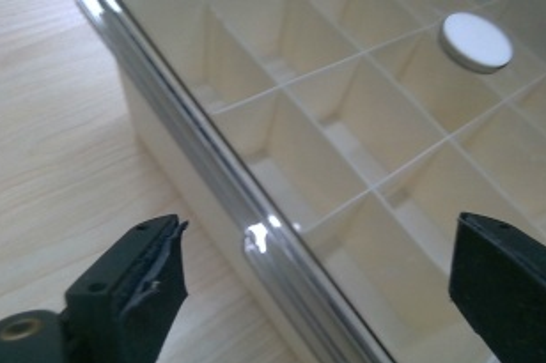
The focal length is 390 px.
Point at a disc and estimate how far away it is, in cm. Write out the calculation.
Position in the image: (475, 43)
Edges: (442, 23), (508, 63)
Span in pixels = √((508 − 442)² + (63 − 23)²) = 77 px
Physical span ≈ 3.5 cm
Depth = focal length × physical span / span in pixels = 390 × 3.5 / 77 = 17.7 cm
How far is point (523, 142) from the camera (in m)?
0.216
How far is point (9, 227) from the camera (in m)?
0.168
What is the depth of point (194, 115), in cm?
12.3
